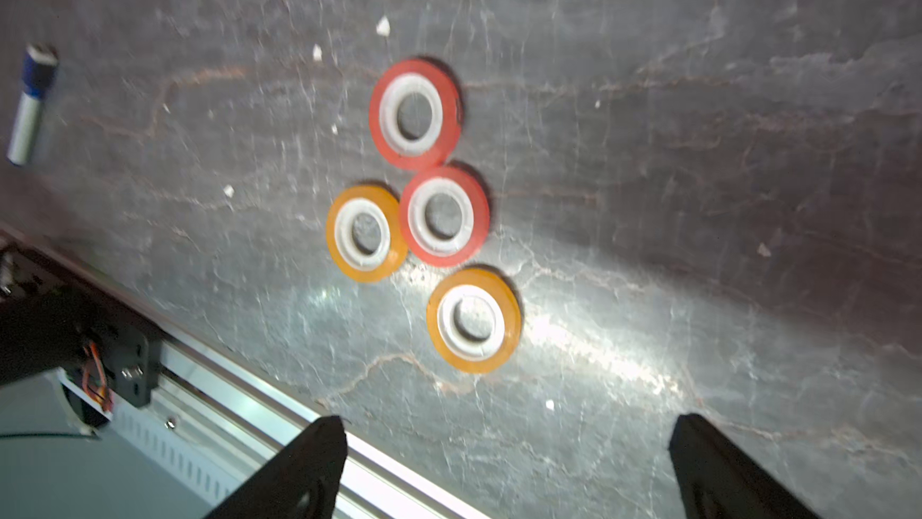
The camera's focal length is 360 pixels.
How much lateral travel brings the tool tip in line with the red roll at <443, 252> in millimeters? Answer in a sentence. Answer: The arm's lateral step to align the jaws with the red roll at <443, 252> is 34 mm left.
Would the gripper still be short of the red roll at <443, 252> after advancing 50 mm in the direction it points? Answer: yep
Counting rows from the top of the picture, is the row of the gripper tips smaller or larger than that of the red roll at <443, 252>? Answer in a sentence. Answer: The row number is larger for the gripper tips.
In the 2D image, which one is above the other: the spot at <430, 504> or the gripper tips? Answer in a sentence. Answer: In the 2D image, the gripper tips are above the spot at <430, 504>.
